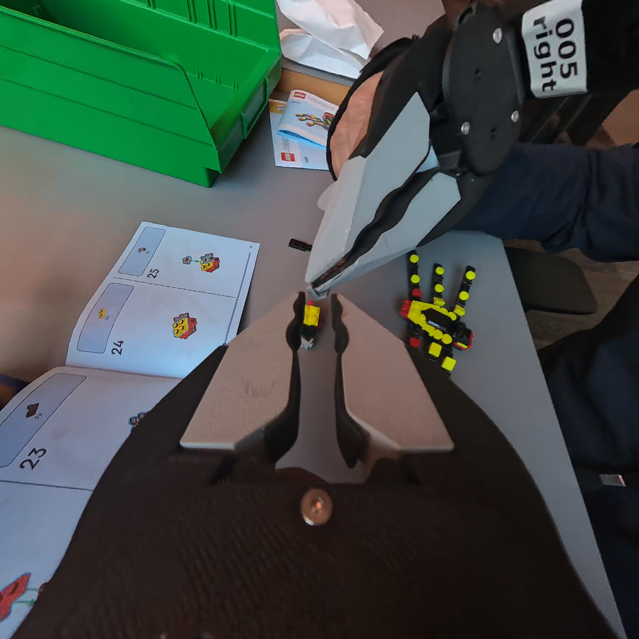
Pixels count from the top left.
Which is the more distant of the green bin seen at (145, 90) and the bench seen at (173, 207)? the bench
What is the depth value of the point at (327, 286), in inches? about 5.6 inches
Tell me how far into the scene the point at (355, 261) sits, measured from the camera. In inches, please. about 5.5 inches
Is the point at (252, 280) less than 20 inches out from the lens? yes
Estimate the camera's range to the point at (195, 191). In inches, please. about 10.4 inches
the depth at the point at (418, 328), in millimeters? about 235 millimeters
